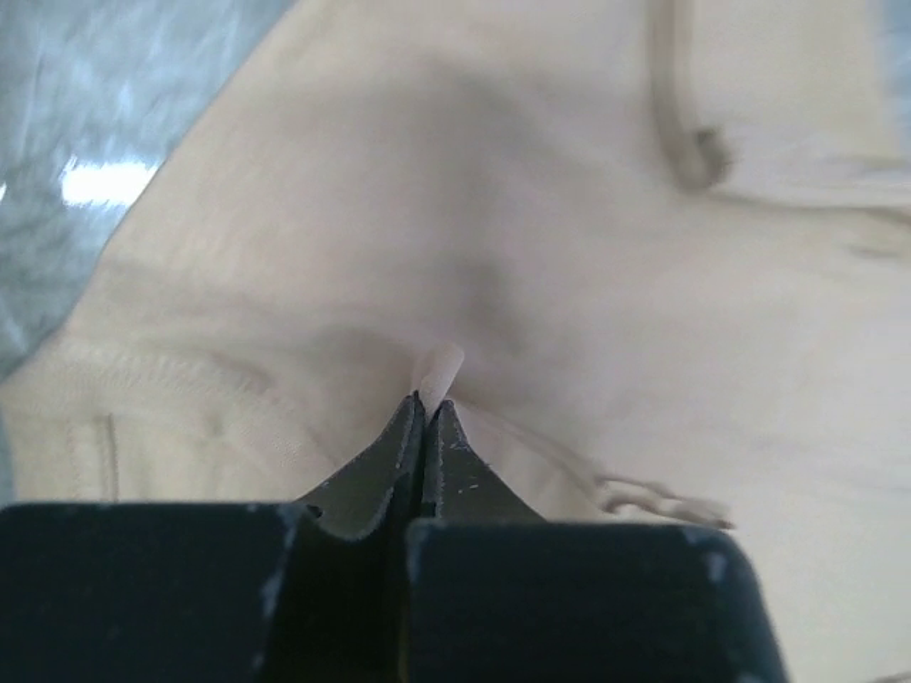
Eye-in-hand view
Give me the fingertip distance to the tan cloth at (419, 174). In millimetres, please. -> 65 mm.
